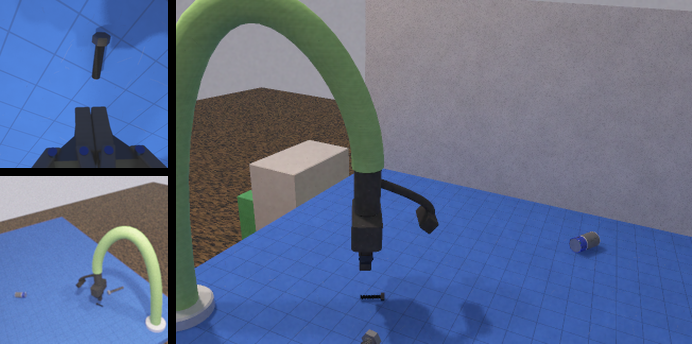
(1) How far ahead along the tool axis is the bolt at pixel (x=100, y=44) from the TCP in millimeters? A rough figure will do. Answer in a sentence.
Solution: Depth-wise, along the approach, the bolt at pixel (x=100, y=44) lies in front of the fingers by 46 mm.
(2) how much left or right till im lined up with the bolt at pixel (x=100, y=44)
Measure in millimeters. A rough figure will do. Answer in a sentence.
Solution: Measured left/right from the fingertips, the bolt at pixel (x=100, y=44) sits 11 mm right.
